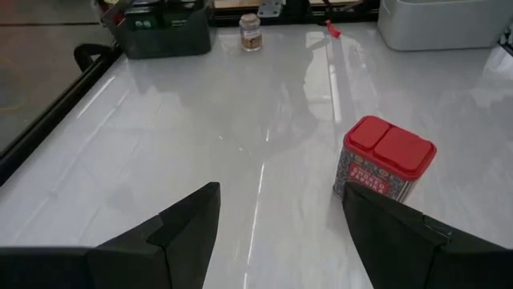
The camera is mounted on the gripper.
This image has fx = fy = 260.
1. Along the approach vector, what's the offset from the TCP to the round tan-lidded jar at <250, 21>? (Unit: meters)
0.429 meters
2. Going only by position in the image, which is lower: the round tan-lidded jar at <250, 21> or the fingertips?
the fingertips
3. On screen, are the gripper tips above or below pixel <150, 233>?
above
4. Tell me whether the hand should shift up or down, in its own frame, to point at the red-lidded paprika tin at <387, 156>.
down
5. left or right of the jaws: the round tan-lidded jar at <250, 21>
left
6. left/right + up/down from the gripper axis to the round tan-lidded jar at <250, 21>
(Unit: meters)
left 0.027 meters, up 0.110 meters
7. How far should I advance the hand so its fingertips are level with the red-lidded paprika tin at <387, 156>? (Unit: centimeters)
9.4 centimeters
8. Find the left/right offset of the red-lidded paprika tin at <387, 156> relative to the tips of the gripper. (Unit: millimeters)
right 92 millimeters
